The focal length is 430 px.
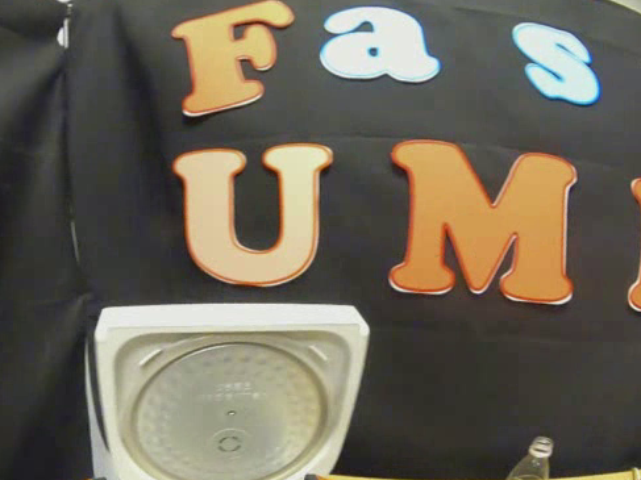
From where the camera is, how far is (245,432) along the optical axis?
0.354m

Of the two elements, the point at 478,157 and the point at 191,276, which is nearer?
the point at 478,157

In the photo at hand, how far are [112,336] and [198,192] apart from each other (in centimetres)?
61.6

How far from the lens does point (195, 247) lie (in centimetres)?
87.2

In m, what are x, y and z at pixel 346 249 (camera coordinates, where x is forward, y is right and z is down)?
(0.777, 0.049, 0.018)

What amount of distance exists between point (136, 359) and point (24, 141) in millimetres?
756

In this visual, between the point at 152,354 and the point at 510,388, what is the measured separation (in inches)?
26.38

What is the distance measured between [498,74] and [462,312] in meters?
0.521

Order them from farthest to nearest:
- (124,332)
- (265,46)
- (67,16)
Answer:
(67,16) > (265,46) > (124,332)

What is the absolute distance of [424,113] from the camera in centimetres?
74.5

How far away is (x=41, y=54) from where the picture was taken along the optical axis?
0.828m

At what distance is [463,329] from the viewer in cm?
72.5

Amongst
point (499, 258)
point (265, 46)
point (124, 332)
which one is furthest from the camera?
point (265, 46)

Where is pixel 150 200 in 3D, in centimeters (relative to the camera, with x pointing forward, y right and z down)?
(91.0, -38.1, -11.3)

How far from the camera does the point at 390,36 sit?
2.497 ft

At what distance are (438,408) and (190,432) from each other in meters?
0.544

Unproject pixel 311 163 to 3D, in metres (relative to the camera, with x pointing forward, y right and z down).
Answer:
(0.788, -0.012, -0.164)

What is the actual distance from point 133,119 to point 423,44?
2.246 feet

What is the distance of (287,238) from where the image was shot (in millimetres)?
806

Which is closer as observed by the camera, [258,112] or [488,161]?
[488,161]

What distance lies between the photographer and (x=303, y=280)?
0.801 m

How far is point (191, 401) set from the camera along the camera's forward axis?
0.334 meters

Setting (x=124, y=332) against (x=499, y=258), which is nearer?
(x=124, y=332)
